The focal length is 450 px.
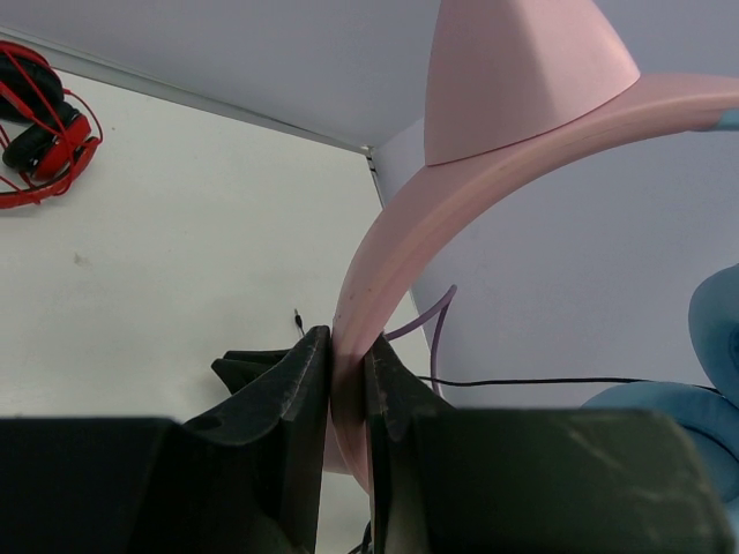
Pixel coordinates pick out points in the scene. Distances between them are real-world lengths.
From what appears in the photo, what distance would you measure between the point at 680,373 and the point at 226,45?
87.0 centimetres

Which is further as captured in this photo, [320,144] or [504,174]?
[320,144]

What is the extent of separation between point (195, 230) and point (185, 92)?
24.3cm

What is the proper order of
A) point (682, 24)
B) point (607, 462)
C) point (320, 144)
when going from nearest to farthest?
point (607, 462)
point (682, 24)
point (320, 144)

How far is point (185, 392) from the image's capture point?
53.7 centimetres

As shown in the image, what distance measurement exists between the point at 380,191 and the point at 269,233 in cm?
39.4

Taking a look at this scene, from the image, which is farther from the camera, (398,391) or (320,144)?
(320,144)

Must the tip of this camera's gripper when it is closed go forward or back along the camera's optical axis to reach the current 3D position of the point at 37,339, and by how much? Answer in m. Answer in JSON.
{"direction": "forward", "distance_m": 0.297}

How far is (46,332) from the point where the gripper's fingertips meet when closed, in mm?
442

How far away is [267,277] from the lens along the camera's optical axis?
2.268ft

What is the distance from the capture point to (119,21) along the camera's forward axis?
0.565 meters

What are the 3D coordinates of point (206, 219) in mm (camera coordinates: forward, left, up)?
(648, 228, 93)

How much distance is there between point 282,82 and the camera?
0.763 meters

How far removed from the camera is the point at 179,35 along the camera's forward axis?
0.609 metres

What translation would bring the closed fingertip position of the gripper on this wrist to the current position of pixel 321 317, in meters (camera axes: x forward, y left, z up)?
(0.596, 0.066, -0.039)

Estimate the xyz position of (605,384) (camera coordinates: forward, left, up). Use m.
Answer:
(0.799, -0.429, -0.180)

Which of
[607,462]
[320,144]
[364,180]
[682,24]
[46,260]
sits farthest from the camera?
[364,180]

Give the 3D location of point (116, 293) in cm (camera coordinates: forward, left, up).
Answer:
(51.9, 28.8, -1.1)

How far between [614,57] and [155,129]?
2.203ft

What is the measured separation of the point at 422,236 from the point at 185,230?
0.581m

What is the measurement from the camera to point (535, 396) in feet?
2.896

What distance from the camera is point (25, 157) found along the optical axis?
449mm

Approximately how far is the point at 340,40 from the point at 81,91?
376mm

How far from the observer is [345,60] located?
753 millimetres

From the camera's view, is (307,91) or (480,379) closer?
(307,91)

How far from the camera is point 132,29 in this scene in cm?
58.1

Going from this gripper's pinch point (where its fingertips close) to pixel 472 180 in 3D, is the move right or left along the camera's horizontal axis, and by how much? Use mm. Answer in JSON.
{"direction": "right", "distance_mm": 28}
